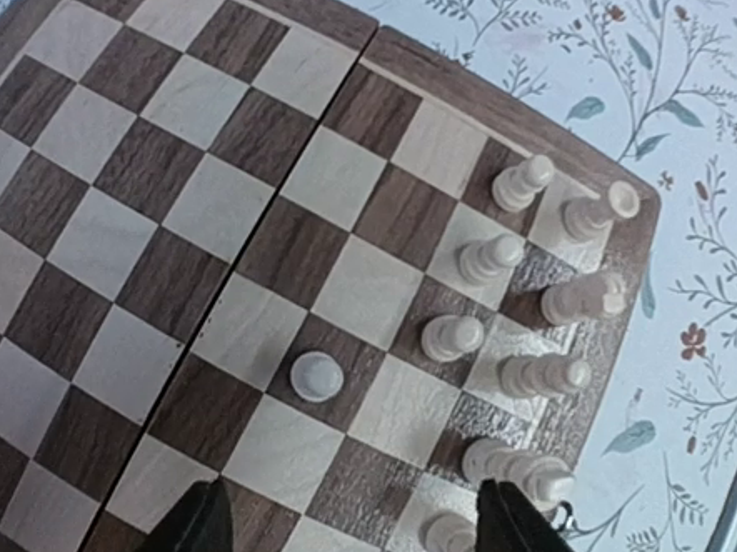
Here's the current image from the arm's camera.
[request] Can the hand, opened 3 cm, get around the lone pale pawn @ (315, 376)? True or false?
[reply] True
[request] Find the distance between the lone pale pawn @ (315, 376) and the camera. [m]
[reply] 0.177
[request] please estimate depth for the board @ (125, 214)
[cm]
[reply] 18.4
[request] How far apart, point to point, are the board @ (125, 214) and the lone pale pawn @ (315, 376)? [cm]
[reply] 8.4
